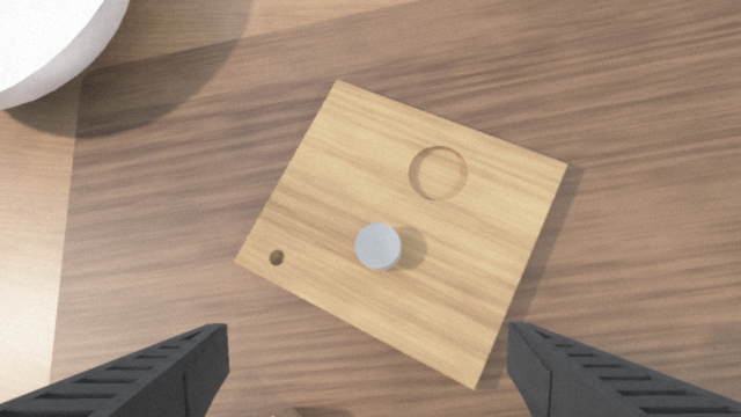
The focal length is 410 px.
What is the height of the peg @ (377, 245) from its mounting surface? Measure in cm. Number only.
1
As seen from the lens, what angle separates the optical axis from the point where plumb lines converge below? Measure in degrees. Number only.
19
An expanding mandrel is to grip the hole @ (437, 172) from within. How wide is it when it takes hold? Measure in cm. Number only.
3
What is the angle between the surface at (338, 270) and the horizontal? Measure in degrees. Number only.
0
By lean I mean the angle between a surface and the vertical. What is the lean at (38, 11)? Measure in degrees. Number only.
90
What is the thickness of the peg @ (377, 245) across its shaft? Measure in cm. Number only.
2
